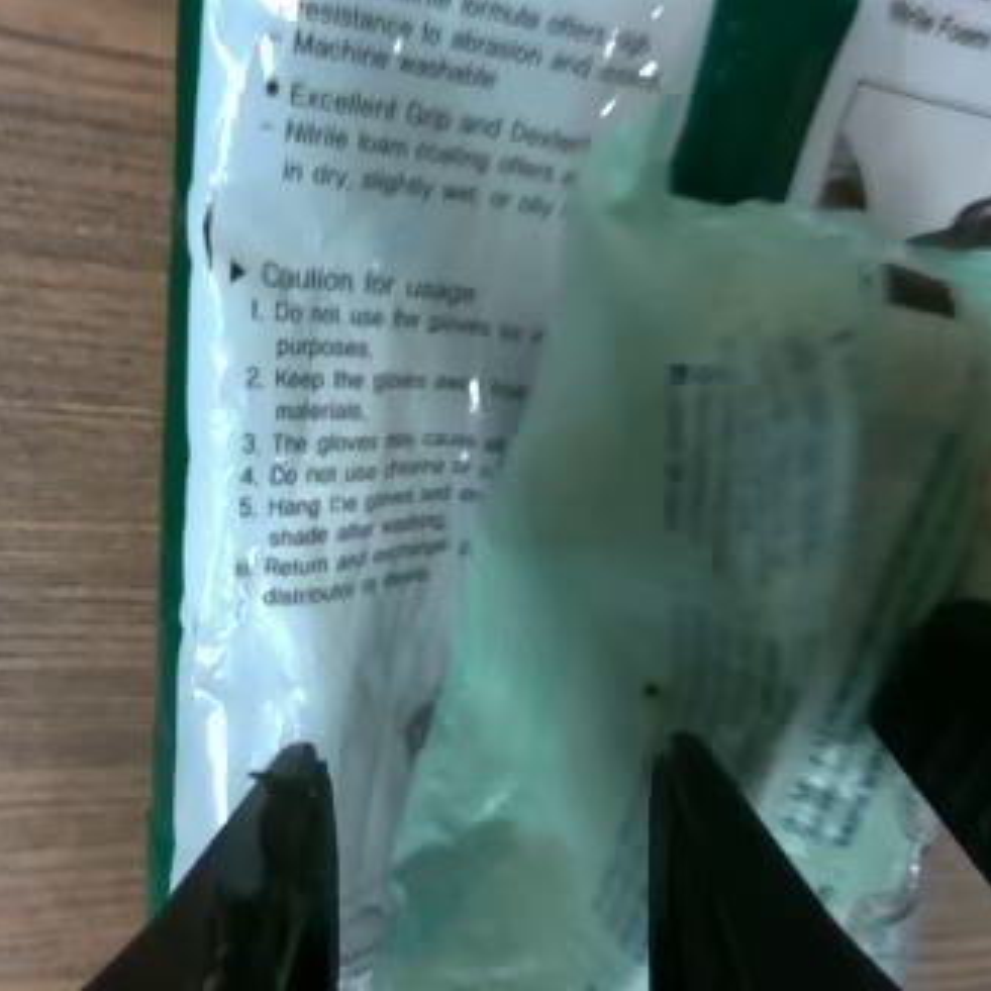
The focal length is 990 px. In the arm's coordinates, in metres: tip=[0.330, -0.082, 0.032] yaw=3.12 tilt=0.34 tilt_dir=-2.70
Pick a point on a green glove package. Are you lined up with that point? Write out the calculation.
Green glove package: pixel (756, 489)
Spot straight below the gripper: (447, 661)
Error right in the picture ≈ 0.022 m
Error up in the picture ≈ 0.029 m
Picture right, in the arm's axes = (cos(yaw), sin(yaw)) = (cos(3.12), sin(3.12)) = (-1.000, 0.022)
Picture up, in the arm's axes = (-sin(yaw), cos(yaw)) = (-0.022, -1.000)
Move = error right * picture right + error up * picture up = 0.022 * (-1.000, 0.022) + 0.029 * (-0.022, -1.000) = (-0.023, -0.029) m
New position = tip + move = (0.330, -0.082) + (-0.023, -0.029) = (0.307, -0.111) m
Length of the move = sqrt((-0.023)^2 + (-0.029)^2) = 0.037 m
Lined up (within 0.02 m)? 0.037 >= 0.02, so no
